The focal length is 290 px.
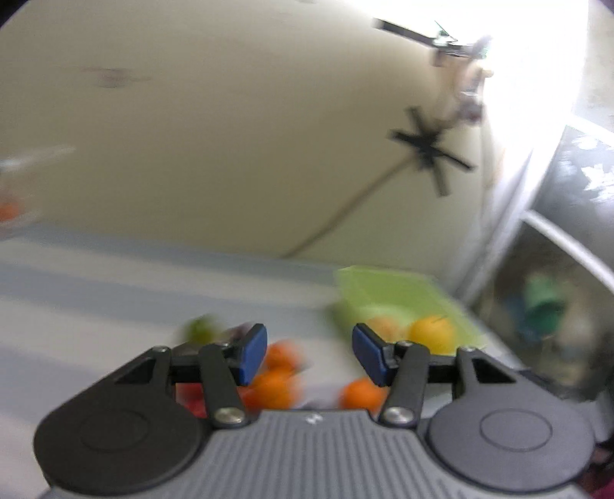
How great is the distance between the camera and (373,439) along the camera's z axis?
5.2 centimetres

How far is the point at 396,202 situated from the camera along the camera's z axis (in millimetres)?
497

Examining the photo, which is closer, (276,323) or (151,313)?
(151,313)

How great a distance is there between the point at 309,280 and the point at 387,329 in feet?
0.542

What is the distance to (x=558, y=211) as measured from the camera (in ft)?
1.482

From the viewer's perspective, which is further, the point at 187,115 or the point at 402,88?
the point at 402,88

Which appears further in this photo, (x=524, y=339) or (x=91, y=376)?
(x=524, y=339)

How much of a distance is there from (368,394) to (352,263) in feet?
1.109

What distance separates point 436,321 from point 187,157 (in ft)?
1.221

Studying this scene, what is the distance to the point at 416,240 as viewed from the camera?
57.3 cm

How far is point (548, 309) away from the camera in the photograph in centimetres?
46.5

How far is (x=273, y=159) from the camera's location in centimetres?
38.0

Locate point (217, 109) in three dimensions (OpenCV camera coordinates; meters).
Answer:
(-0.123, -0.195, 0.313)

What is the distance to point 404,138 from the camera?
0.429 m

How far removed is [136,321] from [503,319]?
0.712 m

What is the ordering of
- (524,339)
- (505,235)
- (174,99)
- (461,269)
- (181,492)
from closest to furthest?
(181,492), (174,99), (524,339), (505,235), (461,269)

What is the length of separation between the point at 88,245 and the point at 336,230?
391 mm

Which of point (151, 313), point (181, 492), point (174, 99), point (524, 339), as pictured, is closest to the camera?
point (181, 492)

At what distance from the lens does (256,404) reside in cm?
19.3

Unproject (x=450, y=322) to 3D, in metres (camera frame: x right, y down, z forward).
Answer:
(0.194, 0.085, 0.372)

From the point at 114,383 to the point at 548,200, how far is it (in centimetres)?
73.8

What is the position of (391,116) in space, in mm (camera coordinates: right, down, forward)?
(121, -232, 399)

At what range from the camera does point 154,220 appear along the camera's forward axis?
35.9cm
